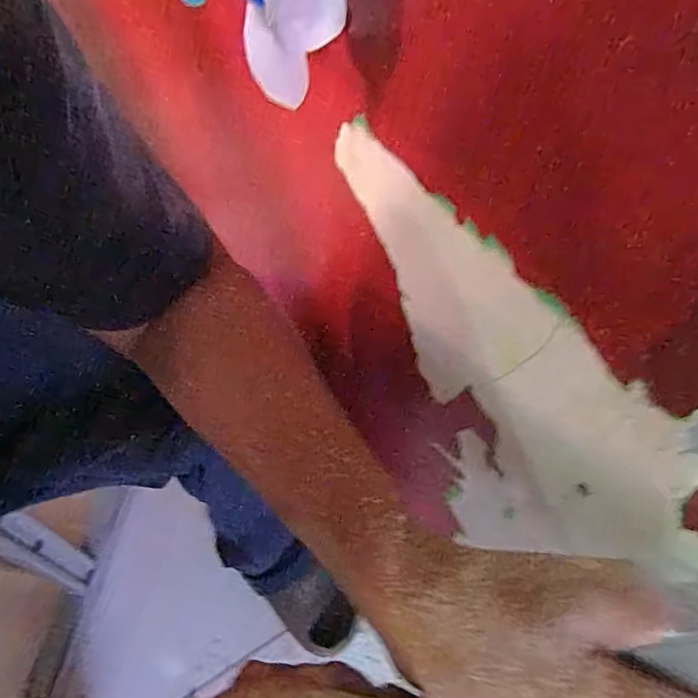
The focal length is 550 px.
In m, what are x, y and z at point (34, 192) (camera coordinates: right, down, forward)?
(-0.163, -0.080, 0.285)

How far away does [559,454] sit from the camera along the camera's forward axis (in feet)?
0.794

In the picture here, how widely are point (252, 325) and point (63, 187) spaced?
0.419 ft

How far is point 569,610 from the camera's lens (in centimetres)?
16.7

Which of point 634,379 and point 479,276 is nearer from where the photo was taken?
point 634,379

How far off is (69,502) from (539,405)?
745 millimetres

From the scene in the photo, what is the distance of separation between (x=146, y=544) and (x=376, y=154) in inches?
27.24

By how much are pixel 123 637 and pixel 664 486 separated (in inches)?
29.52

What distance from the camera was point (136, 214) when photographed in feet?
0.979

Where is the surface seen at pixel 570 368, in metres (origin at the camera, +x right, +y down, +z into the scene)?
(0.083, 0.008, 0.212)

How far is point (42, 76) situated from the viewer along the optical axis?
0.786ft

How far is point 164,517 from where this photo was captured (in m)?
0.770

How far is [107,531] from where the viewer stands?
76.3 cm

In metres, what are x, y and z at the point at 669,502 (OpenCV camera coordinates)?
(0.113, 0.055, 0.197)

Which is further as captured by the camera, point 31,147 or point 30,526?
point 30,526

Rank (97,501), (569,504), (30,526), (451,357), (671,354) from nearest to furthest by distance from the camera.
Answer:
(671,354) → (569,504) → (451,357) → (30,526) → (97,501)

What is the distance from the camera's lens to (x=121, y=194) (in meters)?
0.289

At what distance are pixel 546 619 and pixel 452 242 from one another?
14.8 centimetres

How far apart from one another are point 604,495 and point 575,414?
0.038 metres

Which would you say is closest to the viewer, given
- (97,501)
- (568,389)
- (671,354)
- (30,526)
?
(671,354)

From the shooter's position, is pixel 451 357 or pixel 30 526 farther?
pixel 30 526

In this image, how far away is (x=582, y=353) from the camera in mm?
202

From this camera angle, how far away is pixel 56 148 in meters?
0.268
